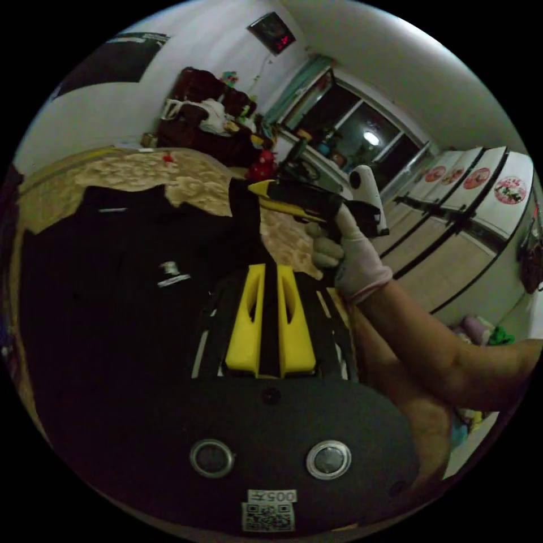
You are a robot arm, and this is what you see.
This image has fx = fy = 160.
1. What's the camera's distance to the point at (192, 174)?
The depth is 52.3 cm.
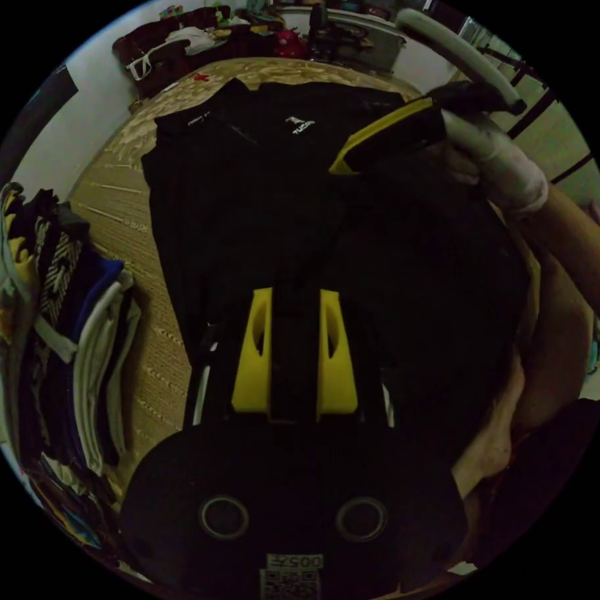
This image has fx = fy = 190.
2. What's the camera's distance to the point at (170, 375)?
The depth is 20.1 cm.
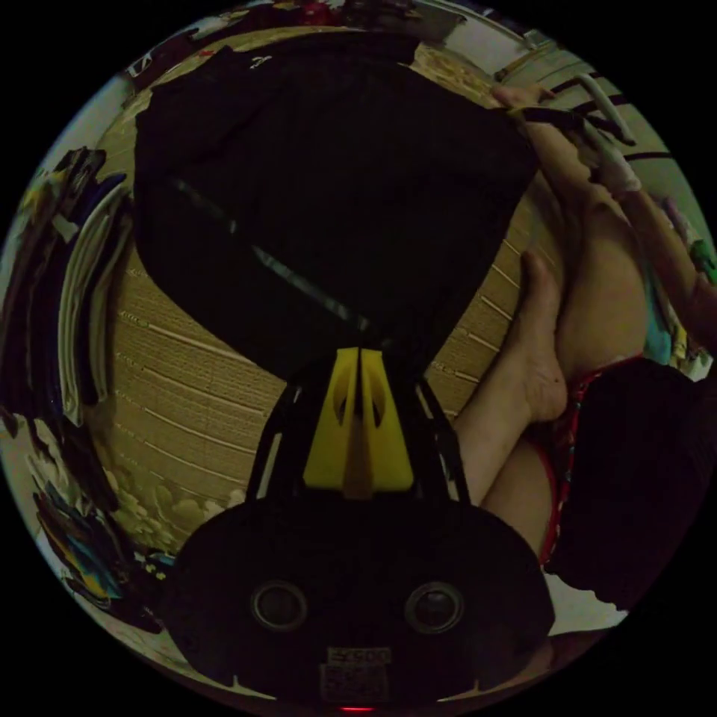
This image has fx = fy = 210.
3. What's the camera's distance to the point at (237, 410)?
The depth is 23.0 cm.
